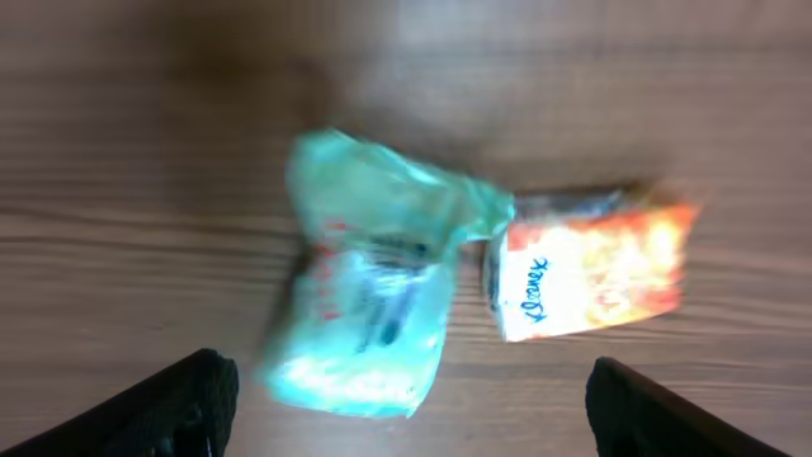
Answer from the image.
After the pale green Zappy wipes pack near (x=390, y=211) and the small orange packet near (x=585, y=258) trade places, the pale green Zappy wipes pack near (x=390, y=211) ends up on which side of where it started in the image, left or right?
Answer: Right
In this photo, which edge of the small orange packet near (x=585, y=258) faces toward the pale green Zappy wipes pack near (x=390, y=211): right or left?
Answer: Left
